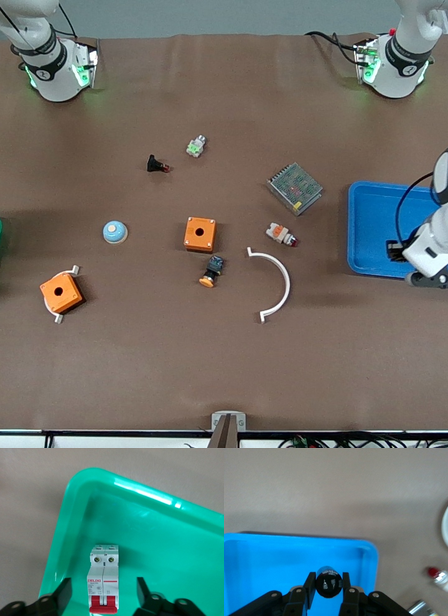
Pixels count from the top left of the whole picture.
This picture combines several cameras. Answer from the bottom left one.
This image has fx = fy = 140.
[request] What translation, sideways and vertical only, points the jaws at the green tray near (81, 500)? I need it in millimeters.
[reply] Left: 31 mm, then up: 99 mm
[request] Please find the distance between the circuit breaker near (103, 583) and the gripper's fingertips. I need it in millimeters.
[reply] 17 mm
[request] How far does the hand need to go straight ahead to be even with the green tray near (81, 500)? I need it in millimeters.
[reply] 27 mm
